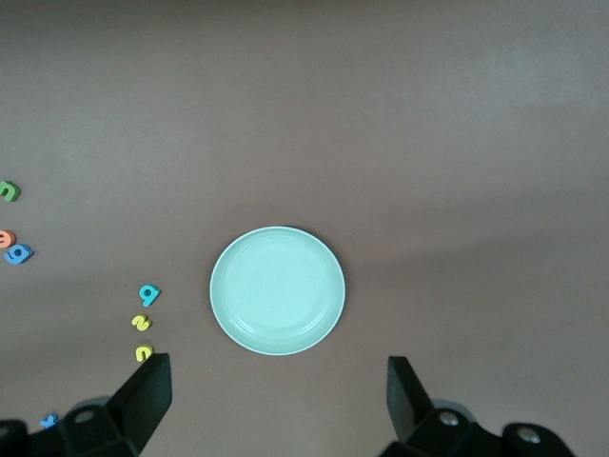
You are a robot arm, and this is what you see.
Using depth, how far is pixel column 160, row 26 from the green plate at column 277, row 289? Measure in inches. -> Looks like 16.0 in.
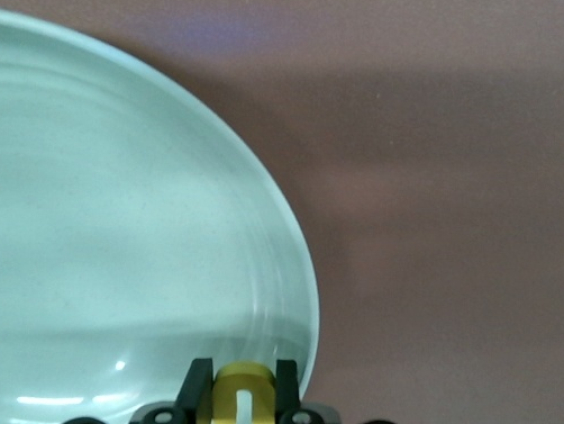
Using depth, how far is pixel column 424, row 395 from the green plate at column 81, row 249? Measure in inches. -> Looks like 6.2 in.
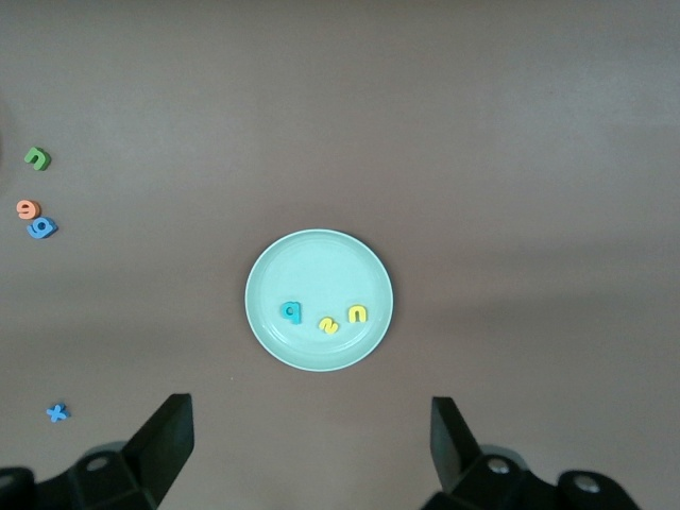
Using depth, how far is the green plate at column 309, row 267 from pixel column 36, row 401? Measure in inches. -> Looks like 18.3 in.
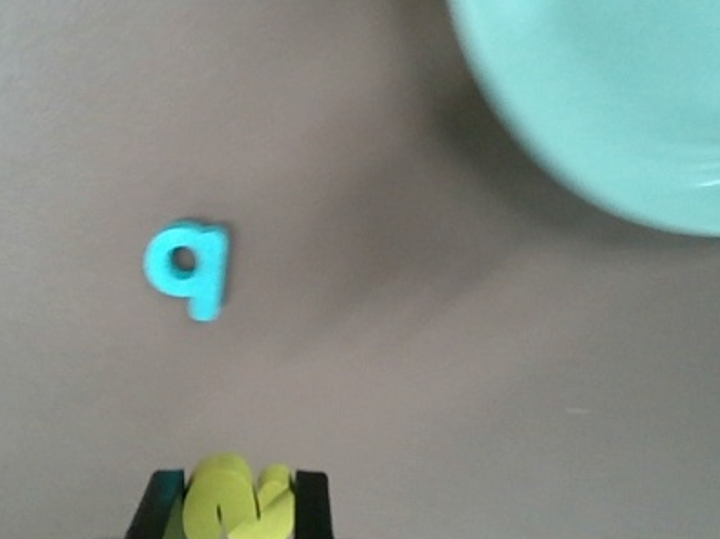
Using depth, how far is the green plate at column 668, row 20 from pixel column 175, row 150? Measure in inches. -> Looks like 6.0 in.
